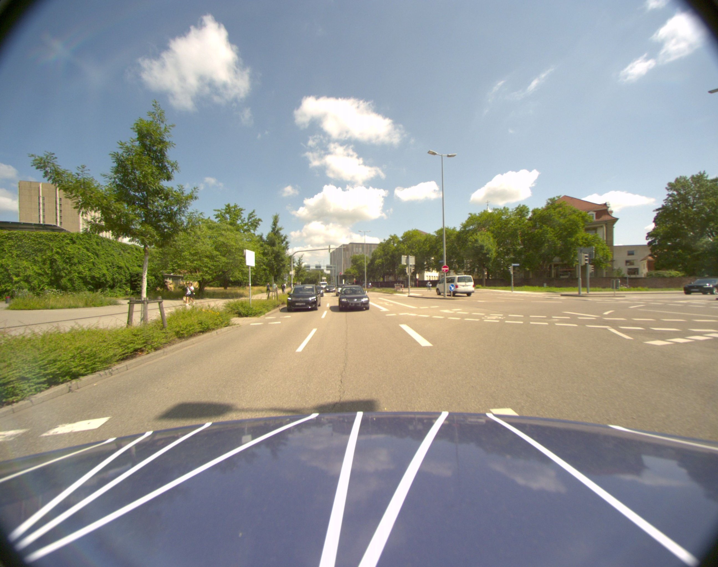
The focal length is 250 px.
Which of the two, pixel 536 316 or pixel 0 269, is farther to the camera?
pixel 0 269

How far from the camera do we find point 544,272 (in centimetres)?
5551

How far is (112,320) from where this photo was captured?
36.2 feet

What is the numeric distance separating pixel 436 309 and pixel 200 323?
11743mm

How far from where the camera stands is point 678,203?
166ft

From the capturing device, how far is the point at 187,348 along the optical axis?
21.8 feet

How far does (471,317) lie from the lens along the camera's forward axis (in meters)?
11.2

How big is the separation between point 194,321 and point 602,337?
1192 cm

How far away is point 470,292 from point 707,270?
56482 millimetres

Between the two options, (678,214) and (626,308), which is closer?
(626,308)

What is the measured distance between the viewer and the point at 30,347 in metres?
4.46

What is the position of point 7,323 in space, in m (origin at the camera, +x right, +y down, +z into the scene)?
(-14.16, 1.48, 10.12)

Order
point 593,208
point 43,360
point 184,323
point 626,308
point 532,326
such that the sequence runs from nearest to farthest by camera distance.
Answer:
point 43,360
point 184,323
point 532,326
point 626,308
point 593,208

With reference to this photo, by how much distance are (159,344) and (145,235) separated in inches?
101

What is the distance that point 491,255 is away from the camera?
43.6 m

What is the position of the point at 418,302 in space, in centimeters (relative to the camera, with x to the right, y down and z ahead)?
(471, 131, 2035)

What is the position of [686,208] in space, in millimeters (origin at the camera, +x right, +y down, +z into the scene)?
(66235, -15806, 51161)

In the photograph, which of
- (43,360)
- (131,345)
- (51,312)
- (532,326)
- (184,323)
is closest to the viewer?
(43,360)

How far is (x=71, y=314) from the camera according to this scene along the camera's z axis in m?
12.9

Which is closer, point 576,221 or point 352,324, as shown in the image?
point 352,324

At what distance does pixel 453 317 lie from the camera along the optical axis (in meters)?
11.4

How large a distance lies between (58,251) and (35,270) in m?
2.14

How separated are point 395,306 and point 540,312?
328 inches
